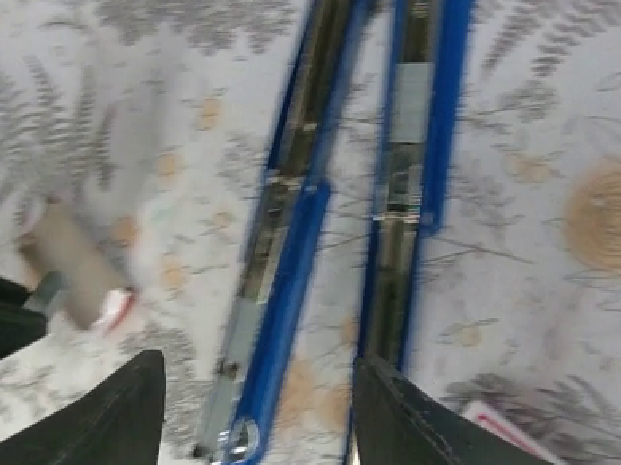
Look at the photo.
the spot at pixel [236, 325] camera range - 0.28 m.
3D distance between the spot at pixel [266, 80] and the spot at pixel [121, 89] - 0.08 m.
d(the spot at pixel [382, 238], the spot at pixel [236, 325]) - 0.08 m.
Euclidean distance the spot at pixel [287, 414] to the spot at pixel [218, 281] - 0.08 m.
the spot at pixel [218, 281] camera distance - 0.32 m.
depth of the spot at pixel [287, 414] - 0.30 m.
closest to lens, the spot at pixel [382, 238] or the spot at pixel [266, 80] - The spot at pixel [382, 238].
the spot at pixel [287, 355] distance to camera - 0.30 m.
